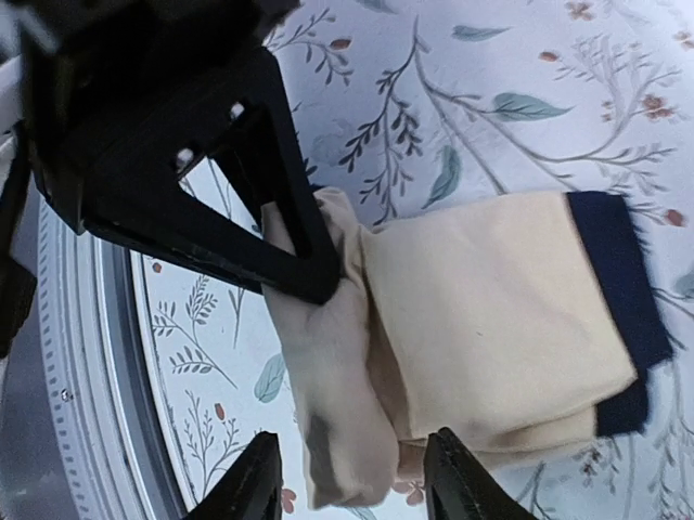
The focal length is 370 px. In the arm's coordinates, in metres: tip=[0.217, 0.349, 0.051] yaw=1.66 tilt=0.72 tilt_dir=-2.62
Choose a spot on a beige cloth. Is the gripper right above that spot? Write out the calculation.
Beige cloth: pixel (466, 322)
Where the gripper would land: (366, 435)
Error right in the picture ~ 0.031 m
Error up in the picture ~ 0.034 m
Picture right, in the arm's axes = (cos(yaw), sin(yaw)) = (cos(1.66), sin(1.66)) = (-0.089, 0.996)
Picture up, in the arm's axes = (-sin(yaw), cos(yaw)) = (-0.996, -0.089)
Move = error right * picture right + error up * picture up = 0.031 * (-0.089, 0.996) + 0.034 * (-0.996, -0.089) = (-0.037, 0.028) m
New position = tip + move = (0.217, 0.349) + (-0.037, 0.028) = (0.180, 0.377) m
Distance to move = sqrt((-0.037)**2 + 0.028**2) = 0.046 m
Lined up (within 0.02 m)? 0.046 >= 0.02, so no
